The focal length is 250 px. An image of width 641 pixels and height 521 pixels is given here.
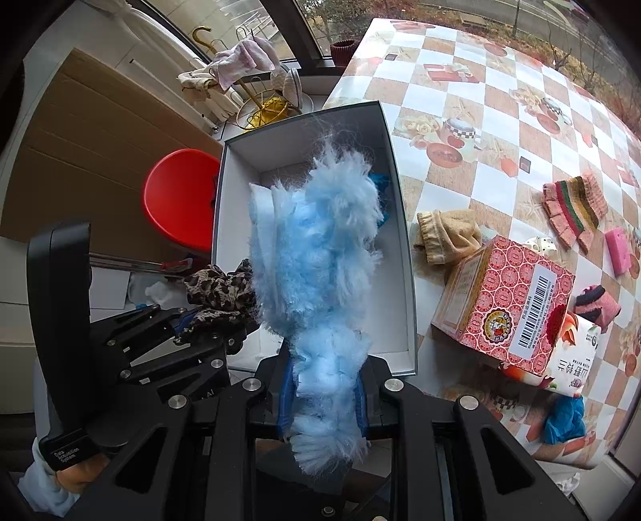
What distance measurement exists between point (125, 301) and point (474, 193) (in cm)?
130.3

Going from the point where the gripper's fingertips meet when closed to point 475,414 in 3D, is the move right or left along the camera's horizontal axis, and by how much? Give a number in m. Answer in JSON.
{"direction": "right", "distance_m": 0.045}

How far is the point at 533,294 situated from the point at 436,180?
21.9 centimetres

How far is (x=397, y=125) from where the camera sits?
31.1 cm

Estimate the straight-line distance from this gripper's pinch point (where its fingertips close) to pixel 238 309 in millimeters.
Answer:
53

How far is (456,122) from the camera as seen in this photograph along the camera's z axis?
282 millimetres

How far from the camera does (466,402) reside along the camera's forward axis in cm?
6.2

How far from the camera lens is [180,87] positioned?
794 mm

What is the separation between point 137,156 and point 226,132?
71.6cm

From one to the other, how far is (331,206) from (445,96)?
0.387m

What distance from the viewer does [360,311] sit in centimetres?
9.4

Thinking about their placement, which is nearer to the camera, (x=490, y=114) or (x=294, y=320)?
(x=294, y=320)

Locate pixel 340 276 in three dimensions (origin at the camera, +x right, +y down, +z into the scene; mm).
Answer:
(6, 1, 89)

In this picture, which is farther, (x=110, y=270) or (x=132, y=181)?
(x=110, y=270)

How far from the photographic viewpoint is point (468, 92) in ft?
0.904

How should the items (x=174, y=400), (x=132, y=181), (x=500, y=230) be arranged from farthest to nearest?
(x=132, y=181), (x=500, y=230), (x=174, y=400)

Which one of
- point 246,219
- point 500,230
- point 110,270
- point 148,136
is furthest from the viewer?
point 110,270

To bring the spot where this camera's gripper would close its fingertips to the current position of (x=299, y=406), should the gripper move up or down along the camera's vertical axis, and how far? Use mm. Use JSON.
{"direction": "down", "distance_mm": 18}

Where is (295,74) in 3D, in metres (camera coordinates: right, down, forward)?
(-0.109, -0.789, 0.737)

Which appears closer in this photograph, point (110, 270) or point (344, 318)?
point (344, 318)

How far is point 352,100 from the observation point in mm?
334

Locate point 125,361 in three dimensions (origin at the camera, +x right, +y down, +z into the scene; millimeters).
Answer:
(-119, 53, 107)

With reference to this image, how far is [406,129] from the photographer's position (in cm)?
30.6

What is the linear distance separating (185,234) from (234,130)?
891mm

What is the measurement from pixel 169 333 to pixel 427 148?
1.207 feet

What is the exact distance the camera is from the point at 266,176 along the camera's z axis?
0.364m

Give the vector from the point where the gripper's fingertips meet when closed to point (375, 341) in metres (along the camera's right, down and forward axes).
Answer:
(0.062, 0.046, 0.160)
